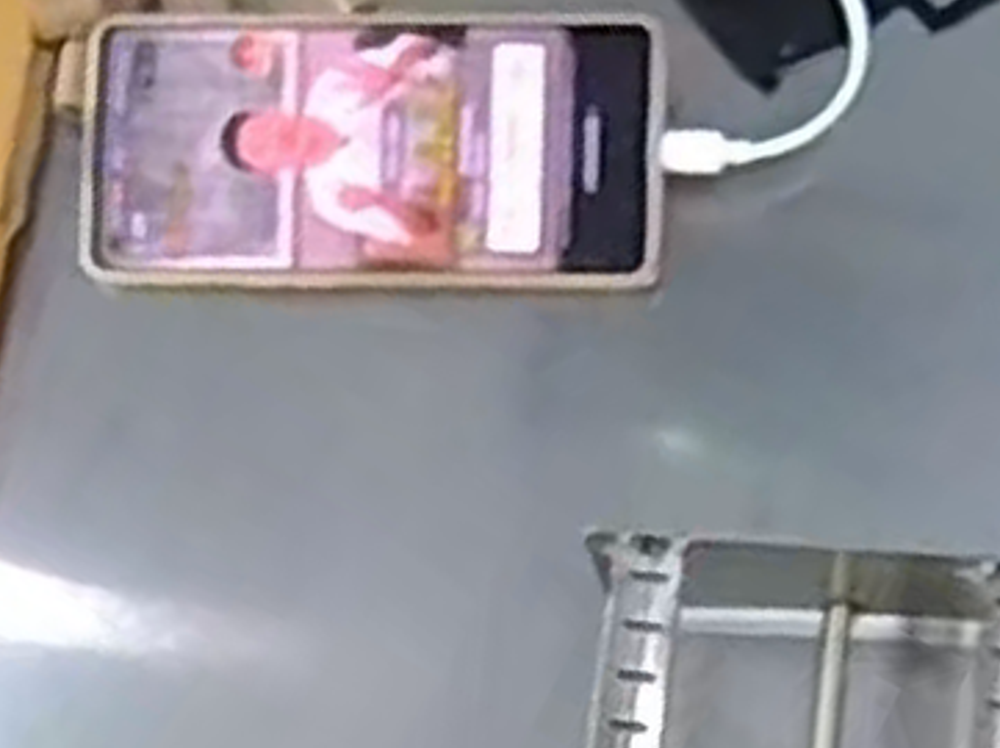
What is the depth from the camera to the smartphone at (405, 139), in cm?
55.6
